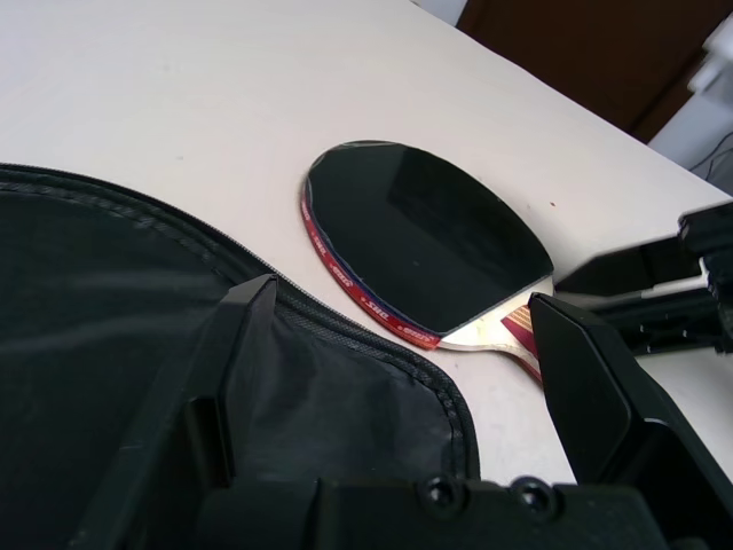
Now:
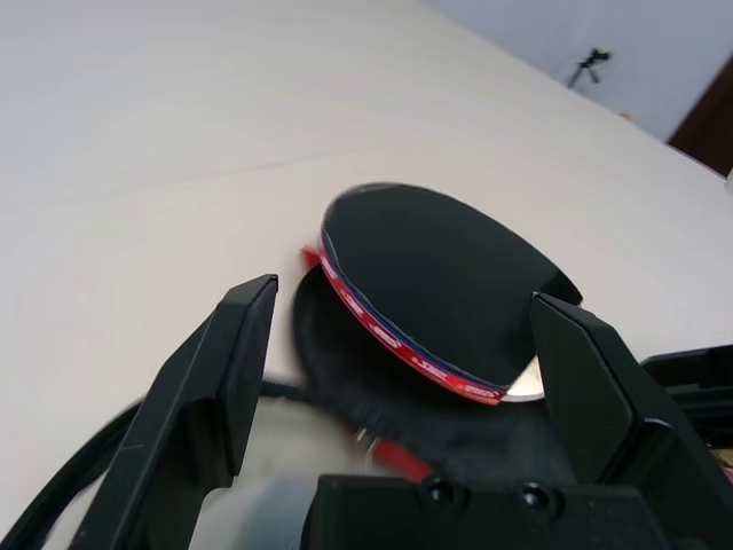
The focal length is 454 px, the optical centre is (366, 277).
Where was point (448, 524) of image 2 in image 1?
on the gripper
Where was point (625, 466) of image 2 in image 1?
on the gripper
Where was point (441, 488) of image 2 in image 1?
on the gripper
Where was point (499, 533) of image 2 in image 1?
on the gripper
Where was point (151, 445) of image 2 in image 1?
on the gripper
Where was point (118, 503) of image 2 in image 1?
on the gripper
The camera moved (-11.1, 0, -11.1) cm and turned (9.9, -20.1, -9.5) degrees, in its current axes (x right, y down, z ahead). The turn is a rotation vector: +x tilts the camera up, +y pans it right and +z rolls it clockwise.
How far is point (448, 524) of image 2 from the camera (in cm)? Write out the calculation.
Same point in image 1: it moves with the camera, so can't triangulate
Depth by eye ≈ 5.6 cm
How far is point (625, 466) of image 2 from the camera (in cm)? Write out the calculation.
Same point in image 1: it moves with the camera, so can't triangulate
Depth by eye ≈ 8.3 cm
